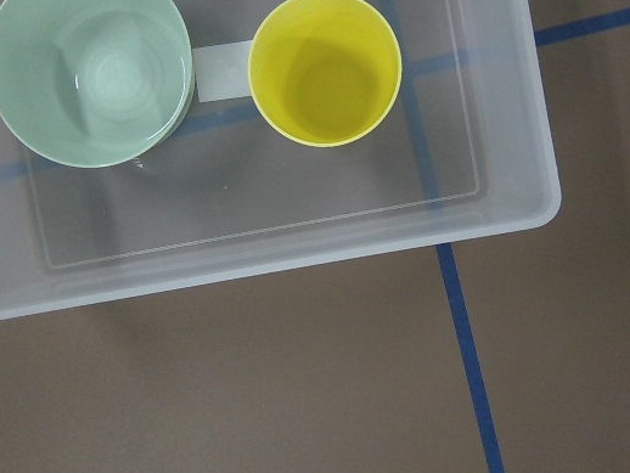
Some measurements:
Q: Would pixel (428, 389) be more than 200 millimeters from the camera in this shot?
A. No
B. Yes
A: B
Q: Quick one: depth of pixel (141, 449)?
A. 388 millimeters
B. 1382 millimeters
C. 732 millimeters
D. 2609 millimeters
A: A
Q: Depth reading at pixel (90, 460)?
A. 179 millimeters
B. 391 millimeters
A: B
